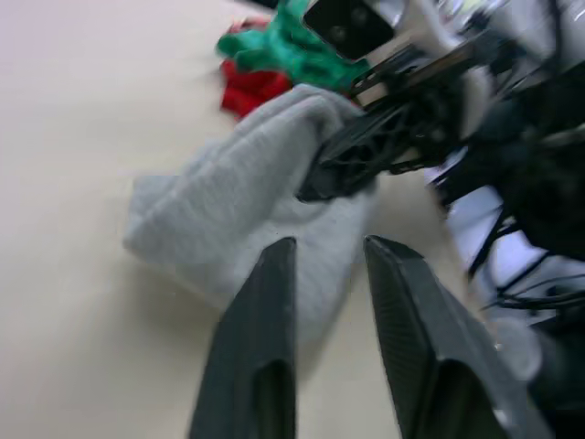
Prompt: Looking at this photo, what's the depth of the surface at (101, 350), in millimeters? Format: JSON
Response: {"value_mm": 134}

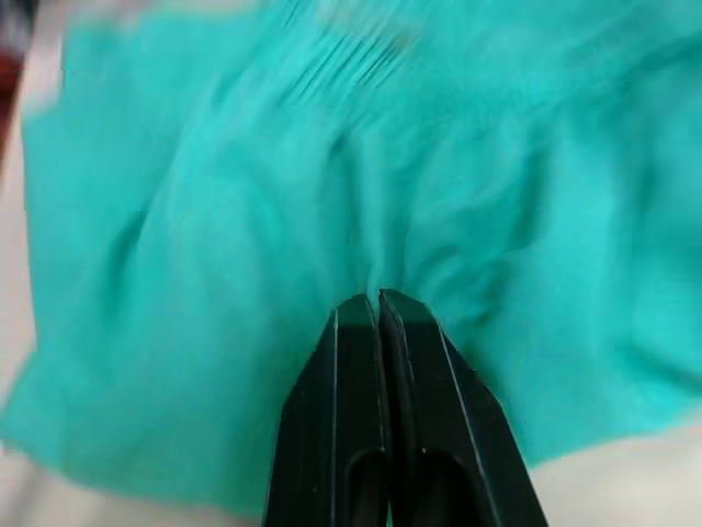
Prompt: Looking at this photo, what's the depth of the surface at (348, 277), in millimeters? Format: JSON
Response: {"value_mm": 101}

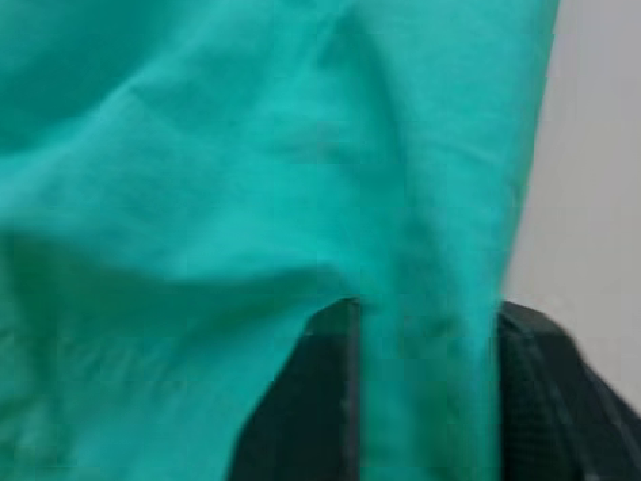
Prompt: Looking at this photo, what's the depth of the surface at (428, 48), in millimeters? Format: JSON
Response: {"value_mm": 103}

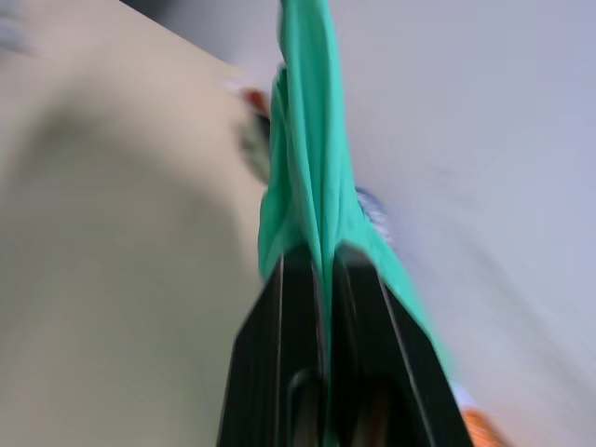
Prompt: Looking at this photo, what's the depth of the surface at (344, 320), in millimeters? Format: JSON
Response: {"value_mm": 67}

